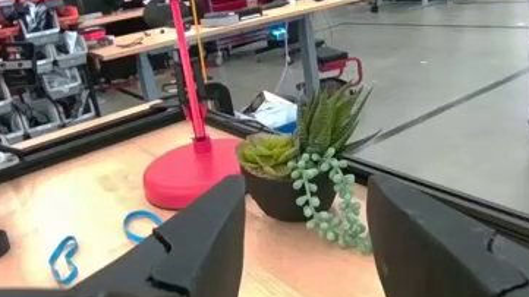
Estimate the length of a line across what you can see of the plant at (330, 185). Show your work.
Physical size ≈ 13.4 cm
Edges: (328, 238), (335, 92)
Size in pixels = √((335 − 328)² + (238 − 92)²) = 146 px
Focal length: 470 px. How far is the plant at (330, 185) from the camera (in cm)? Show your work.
Depth = focal length × physical size ÷ size in pixels = 470 × 13.4 ÷ 146 = 43.1 cm
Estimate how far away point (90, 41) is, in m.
2.48
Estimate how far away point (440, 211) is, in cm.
8.4
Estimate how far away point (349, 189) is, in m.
0.42
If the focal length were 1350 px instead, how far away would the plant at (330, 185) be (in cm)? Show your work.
Depth = focal length × physical size ÷ size in pixels = 1350 × 13.4 ÷ 146 = 123.9 cm
